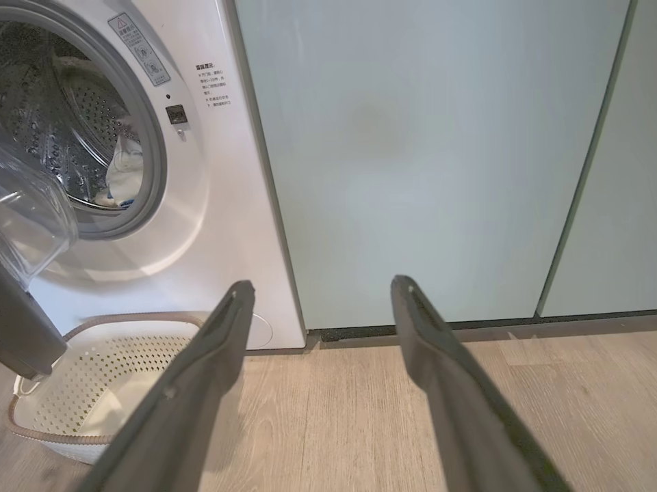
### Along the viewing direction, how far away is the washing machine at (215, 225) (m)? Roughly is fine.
around 0.50 metres

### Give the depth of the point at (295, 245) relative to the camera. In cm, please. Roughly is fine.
around 52 centimetres

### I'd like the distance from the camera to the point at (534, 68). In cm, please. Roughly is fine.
around 38 centimetres

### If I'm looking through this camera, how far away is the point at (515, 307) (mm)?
around 591 millimetres

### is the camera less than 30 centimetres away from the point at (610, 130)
no

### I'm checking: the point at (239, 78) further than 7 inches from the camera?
yes

